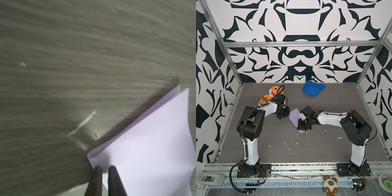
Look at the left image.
Query: Estimate how far from the lens the paper near <152, 150> is.
A: 11.8cm
B: 35.7cm
C: 6.8cm
D: 20.5cm
Result: A
Query: The paper near <152, 150> is on the left or the right of the end effector?
A: right
B: left
Result: A
